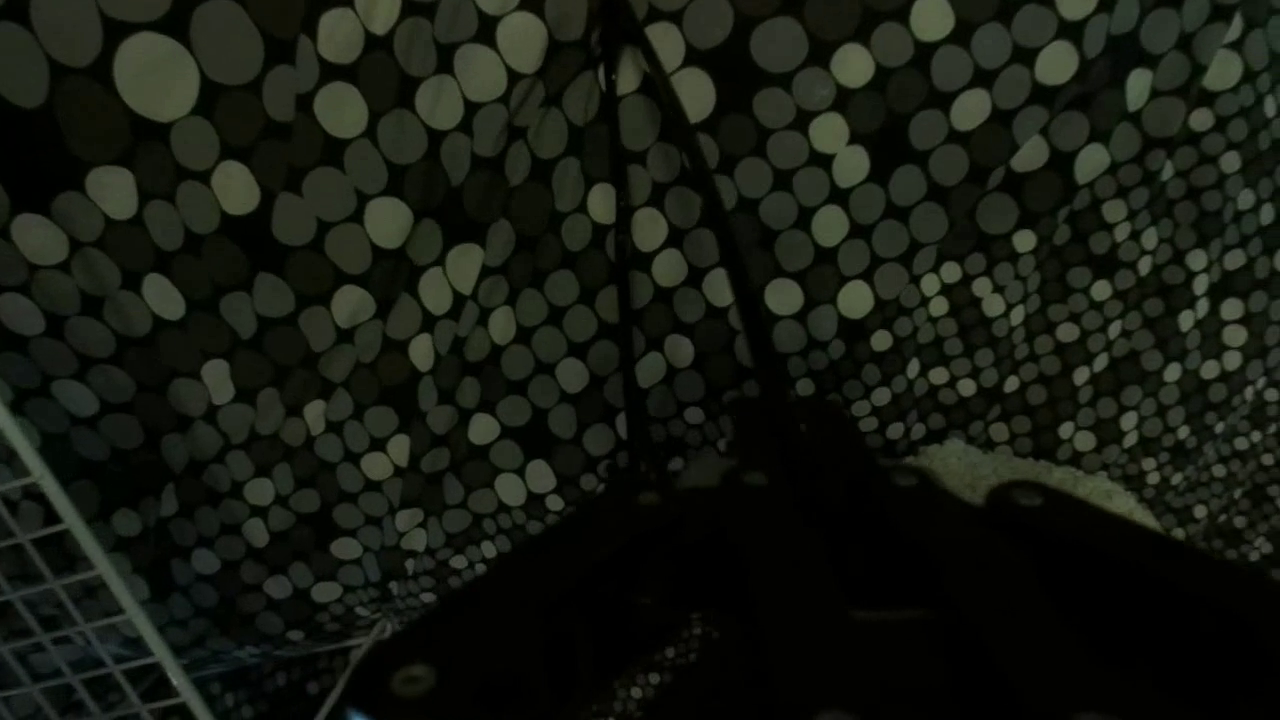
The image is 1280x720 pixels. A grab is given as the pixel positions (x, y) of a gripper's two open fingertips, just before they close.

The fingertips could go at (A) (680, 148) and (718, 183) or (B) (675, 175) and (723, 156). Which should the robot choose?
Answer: B

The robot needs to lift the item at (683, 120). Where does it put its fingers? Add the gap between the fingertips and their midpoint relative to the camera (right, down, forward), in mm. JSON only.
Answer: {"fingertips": [[666, 163], [723, 142]], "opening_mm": 32, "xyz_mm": [26, -113, 394]}

